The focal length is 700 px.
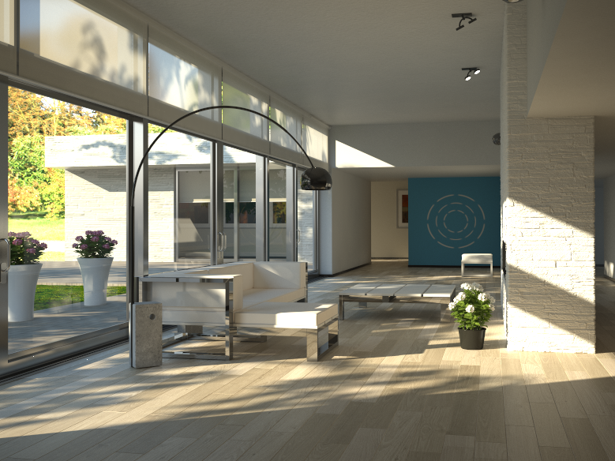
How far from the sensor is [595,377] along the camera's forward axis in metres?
4.76

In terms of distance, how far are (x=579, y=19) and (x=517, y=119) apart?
287cm

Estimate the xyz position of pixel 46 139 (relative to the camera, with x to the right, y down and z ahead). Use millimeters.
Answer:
(-2006, -703, 5485)

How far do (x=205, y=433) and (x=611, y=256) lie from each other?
36.5ft

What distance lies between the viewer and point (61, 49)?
5.41 meters

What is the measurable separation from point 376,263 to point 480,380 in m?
14.2

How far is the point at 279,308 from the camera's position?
5.84 metres

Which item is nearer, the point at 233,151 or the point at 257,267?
the point at 257,267

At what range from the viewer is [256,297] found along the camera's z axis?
22.1 feet

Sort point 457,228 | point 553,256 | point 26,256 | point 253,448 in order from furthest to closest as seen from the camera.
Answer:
1. point 457,228
2. point 553,256
3. point 26,256
4. point 253,448

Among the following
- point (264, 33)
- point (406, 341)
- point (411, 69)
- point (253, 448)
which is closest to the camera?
point (253, 448)

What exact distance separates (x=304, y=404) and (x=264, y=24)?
13.6 ft

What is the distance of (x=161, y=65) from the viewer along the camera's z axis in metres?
6.99

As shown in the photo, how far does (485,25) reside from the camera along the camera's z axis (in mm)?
6893

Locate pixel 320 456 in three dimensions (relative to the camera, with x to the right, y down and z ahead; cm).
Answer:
(6, 104, 323)

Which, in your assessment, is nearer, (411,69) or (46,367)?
(46,367)

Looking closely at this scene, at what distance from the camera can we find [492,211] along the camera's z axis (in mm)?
16600

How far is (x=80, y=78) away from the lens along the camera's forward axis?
222 inches

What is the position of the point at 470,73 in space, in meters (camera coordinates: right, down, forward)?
(2.15, -2.07, 9.13)

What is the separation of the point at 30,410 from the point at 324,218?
10274 mm

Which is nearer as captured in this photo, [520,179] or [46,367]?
[46,367]

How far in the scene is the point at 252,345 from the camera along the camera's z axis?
6224 millimetres

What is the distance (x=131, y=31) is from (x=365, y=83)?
13.7 ft
